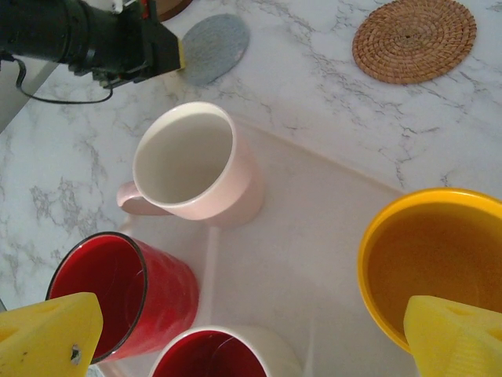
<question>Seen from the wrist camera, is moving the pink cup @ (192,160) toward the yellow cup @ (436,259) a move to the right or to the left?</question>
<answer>right</answer>
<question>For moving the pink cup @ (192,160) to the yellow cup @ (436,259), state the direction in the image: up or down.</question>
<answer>down</answer>
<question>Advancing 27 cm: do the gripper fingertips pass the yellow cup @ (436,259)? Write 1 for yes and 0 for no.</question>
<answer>1</answer>
